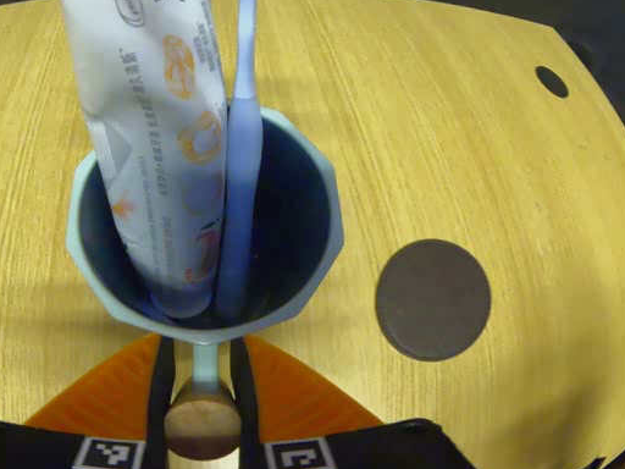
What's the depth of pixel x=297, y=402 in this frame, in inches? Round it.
The depth is 4 inches.

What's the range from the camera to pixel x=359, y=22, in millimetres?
I'd estimate 395 millimetres.

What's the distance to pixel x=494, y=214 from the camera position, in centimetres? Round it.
Looks like 35 centimetres.

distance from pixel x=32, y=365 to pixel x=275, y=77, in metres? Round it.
I get 0.34 metres.

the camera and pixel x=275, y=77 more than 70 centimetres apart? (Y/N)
N

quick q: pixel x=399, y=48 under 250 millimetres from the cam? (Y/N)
N

